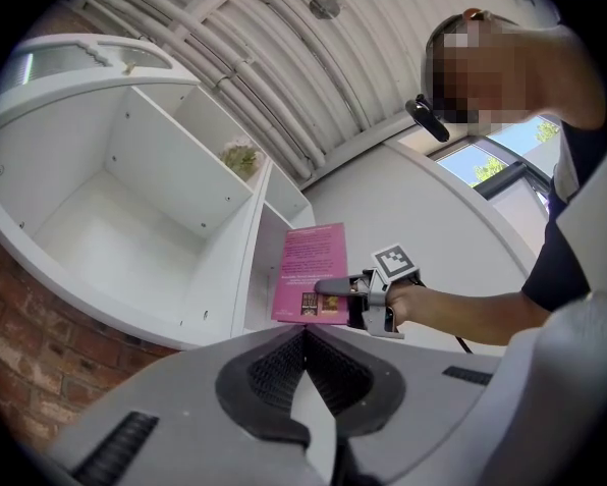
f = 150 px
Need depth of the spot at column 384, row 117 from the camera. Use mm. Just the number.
1318

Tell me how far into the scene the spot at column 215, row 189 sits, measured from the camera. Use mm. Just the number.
339

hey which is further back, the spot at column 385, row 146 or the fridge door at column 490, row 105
Not in the image.

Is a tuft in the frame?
Yes.

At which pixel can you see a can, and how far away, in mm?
Not in this picture.

